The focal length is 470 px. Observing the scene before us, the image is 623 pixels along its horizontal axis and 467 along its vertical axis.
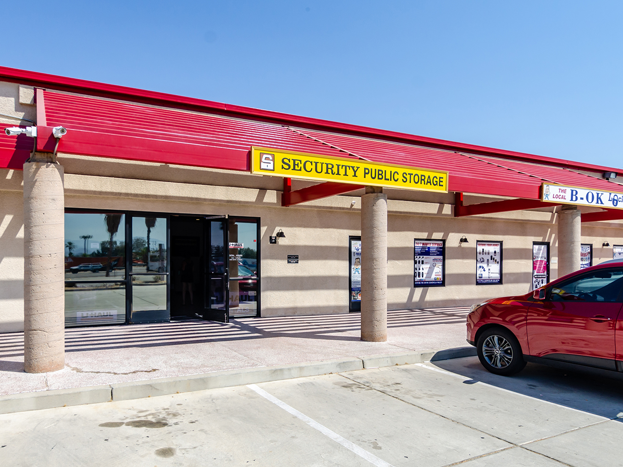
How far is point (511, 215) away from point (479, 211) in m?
2.52

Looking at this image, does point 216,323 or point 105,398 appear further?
point 216,323

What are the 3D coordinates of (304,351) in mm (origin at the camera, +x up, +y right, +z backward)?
(-2008, -122, -7897)

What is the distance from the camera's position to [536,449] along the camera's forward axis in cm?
454

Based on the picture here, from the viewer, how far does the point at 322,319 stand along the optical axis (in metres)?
11.7

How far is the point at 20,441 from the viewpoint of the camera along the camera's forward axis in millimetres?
4279

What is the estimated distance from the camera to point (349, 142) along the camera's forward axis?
446 inches

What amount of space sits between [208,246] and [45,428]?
22.1 feet

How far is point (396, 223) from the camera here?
13.6 metres

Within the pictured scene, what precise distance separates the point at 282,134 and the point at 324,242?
11.4 feet

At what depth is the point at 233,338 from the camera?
8916 millimetres

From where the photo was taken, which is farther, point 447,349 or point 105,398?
point 447,349

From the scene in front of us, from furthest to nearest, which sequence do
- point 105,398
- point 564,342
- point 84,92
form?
point 84,92
point 564,342
point 105,398

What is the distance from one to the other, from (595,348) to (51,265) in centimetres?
721

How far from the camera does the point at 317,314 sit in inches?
490

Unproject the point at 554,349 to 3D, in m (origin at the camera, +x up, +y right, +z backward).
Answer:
(-1.60, 3.32, -6.61)

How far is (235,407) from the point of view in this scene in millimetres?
5452

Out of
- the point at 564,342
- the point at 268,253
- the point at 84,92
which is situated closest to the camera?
the point at 564,342

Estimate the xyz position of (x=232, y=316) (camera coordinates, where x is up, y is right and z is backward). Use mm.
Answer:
(-2060, -1960, -11472)

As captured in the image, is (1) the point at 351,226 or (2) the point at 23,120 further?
(1) the point at 351,226

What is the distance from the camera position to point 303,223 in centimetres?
1221

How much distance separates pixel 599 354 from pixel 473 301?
9.44 meters

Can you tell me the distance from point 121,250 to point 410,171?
634 centimetres
